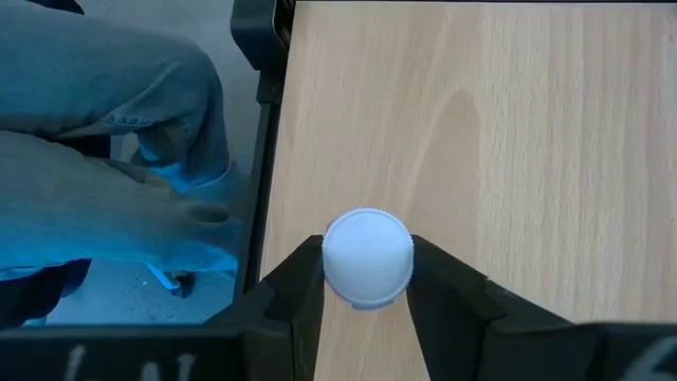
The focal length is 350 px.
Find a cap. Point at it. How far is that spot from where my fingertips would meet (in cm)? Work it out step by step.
Where the fingertips would meet: pixel (371, 250), depth ≈ 10.9 cm
Cap: pixel (367, 243), depth ≈ 9.4 cm
Forward = object depth − fingertip depth = 9.4 − 10.9 = -1.5 cm
Right of the fingertips ≈ -0.3 cm
Down from the fingertips ≈ -0.4 cm
Total distance = √(forward² + right² + down²) = √((-1.5)² + (-0.3)² + (-0.4)²) = 1.6 cm
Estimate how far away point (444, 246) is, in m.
0.163
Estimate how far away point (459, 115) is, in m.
0.172
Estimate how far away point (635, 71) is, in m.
0.164
